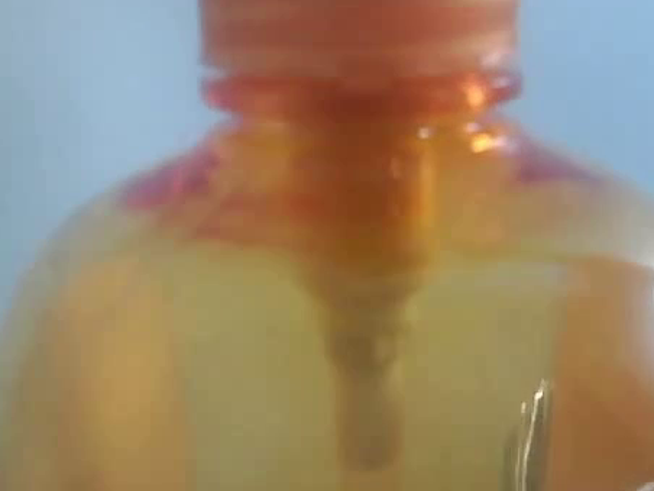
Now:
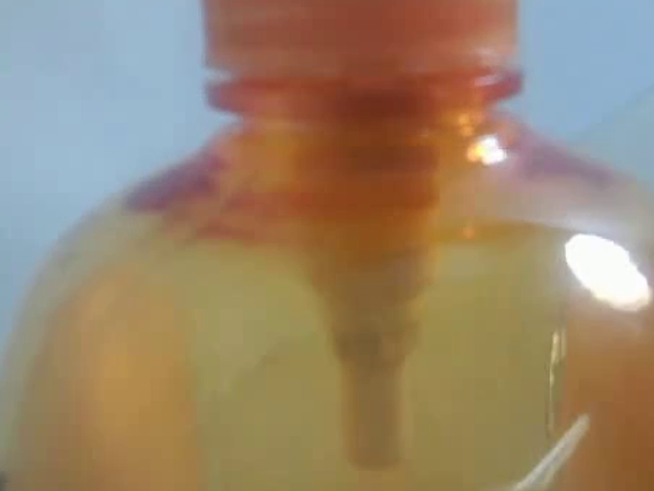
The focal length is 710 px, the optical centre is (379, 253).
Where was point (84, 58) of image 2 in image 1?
out of view
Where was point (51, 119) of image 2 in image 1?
[85, 23]
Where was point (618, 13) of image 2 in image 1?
[651, 130]
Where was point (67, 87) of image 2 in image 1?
out of view
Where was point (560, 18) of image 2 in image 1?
[598, 114]
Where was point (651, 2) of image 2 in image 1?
out of view
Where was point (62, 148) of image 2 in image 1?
[85, 55]
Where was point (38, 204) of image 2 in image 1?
[39, 102]
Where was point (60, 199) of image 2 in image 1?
[63, 104]
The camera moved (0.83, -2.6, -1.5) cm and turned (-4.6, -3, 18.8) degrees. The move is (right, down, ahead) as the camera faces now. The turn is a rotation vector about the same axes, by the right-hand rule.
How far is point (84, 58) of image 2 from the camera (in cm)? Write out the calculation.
Match in image 1: out of view, so can't triangulate
Depth by eye: about 41.2 cm
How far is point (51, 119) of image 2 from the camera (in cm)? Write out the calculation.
Match in image 1: (85, 23)
Lens distortion: small
Without the rotation = (85, 23) rotated by (4.6, 3, -18.8) degrees = (54, 68)
Shift in y = 68 - 119 = -51 px
Pixels from centre = 68 - 253 = -185 px
Depth = (focal length * move down - pixels from centre * move ahead) / shift = (710 * (-2.6) - (-185) * (-1.5)) / (-51) = (-1846 - 277.5) / (-51) = -2123.5 / (-51) = 41.6 cm
